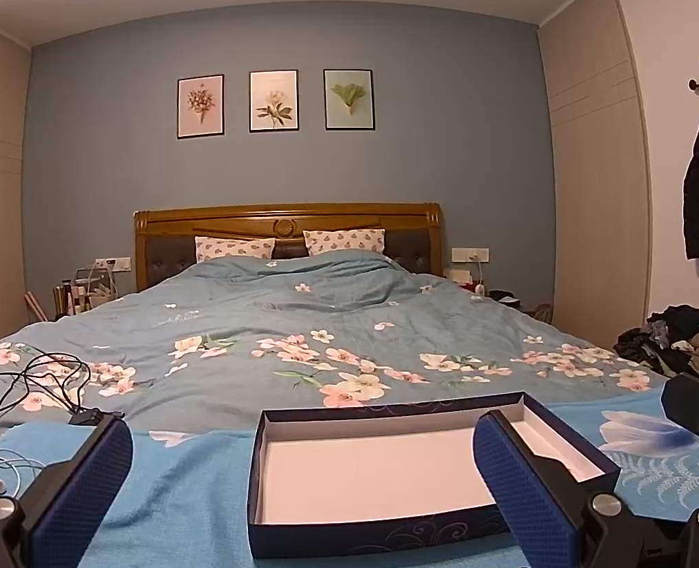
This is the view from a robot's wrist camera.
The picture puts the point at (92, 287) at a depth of 229 centimeters.
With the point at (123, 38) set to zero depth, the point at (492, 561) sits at -196 centimeters.
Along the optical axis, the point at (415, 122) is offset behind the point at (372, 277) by 47 centimeters.
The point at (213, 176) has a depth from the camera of 238 centimeters.
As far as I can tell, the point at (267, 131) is 238 centimeters from the camera.
